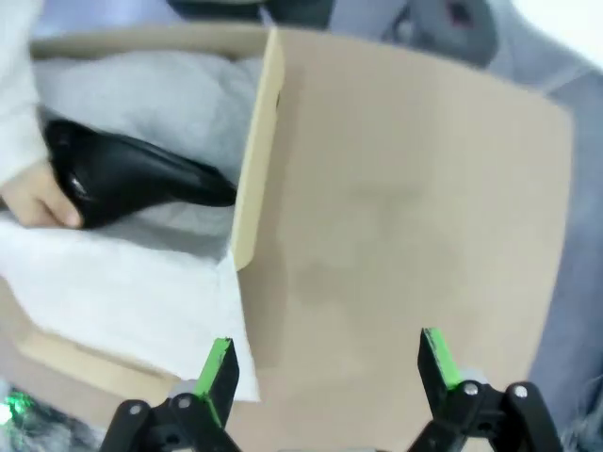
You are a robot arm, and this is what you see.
**Question:** The spot at pixel column 342, row 53 vs the spot at pixel column 581, row 132, which is nearer the lens?
**Answer:** the spot at pixel column 342, row 53

**Question:** Which one is more distant from the lens: the spot at pixel column 85, row 430 or the spot at pixel column 561, row 317?
**Answer:** the spot at pixel column 561, row 317

**Question:** What distance separates the spot at pixel column 254, row 169 from the camera?
**Answer:** 11.2 inches

